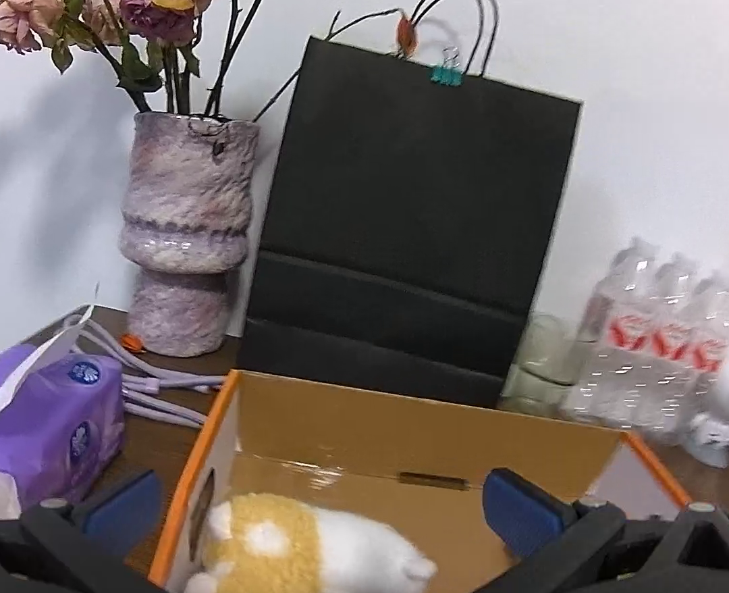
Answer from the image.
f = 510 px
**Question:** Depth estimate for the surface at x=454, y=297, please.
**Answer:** Estimated at 17.8 in.

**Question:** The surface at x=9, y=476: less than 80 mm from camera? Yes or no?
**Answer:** no

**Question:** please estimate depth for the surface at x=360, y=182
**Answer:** Around 17.2 in.

